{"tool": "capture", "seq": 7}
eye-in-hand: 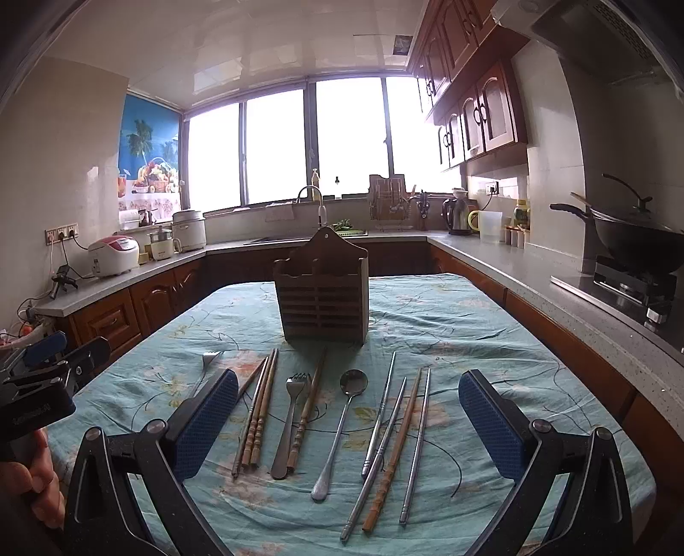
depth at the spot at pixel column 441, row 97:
1187 millimeters
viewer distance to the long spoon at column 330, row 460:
206 millimeters
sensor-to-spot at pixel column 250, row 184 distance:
2114 millimeters
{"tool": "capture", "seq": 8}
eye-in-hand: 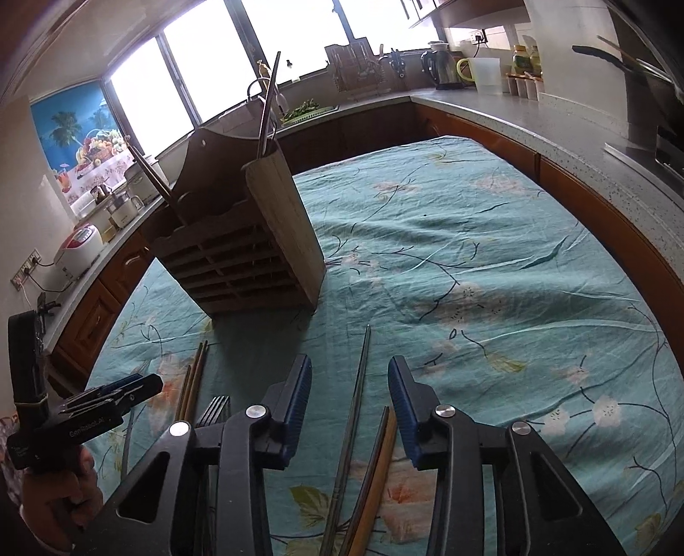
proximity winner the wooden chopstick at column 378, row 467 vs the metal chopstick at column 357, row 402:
the wooden chopstick
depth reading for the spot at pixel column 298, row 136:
1063 millimeters
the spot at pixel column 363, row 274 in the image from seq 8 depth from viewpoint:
248 millimeters
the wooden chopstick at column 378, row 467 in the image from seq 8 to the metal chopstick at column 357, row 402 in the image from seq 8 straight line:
47 millimeters
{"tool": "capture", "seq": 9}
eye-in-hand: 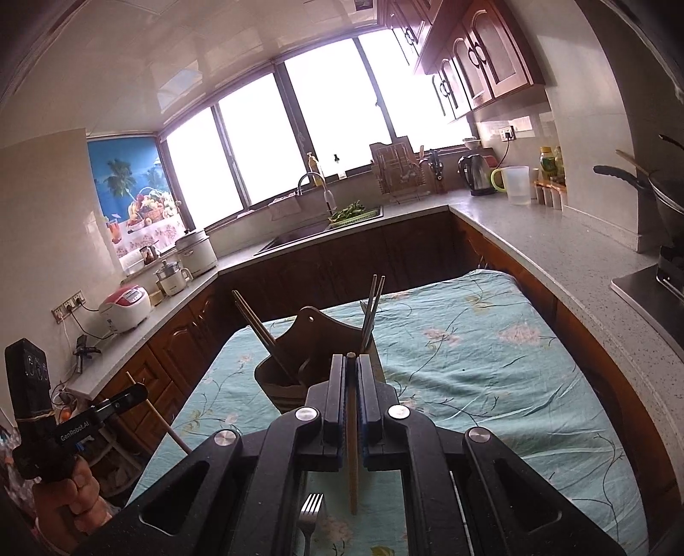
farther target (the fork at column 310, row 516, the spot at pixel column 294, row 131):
the spot at pixel column 294, row 131
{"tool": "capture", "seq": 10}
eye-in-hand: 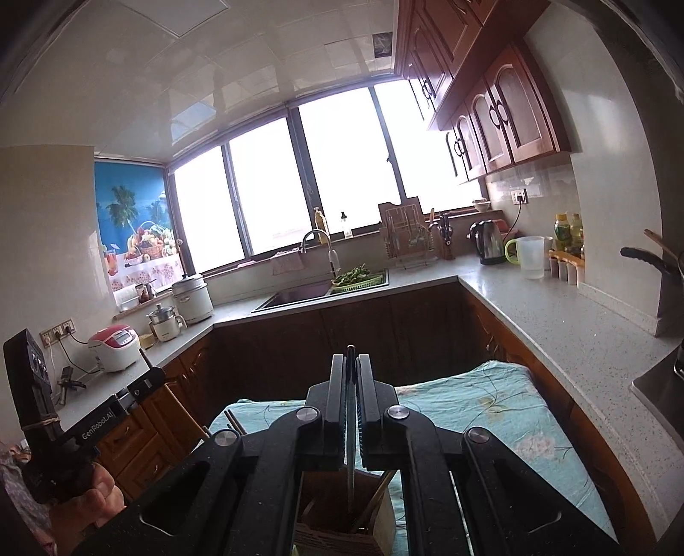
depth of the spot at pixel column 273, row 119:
1708 millimeters
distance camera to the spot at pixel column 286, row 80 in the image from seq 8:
1277 millimeters
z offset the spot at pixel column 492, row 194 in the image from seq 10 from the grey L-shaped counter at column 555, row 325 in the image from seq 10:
1092 millimeters
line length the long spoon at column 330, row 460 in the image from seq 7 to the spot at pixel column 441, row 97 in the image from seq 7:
1753 millimeters
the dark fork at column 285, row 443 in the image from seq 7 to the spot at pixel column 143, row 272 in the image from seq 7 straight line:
1283 millimeters
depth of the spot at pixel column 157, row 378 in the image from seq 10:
183 millimeters
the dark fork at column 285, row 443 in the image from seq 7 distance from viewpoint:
225 millimeters
